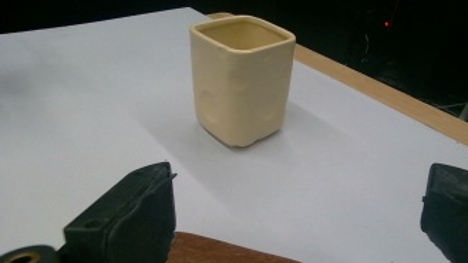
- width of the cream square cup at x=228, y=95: 3.7 in
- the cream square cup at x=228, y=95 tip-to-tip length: 5.4 in
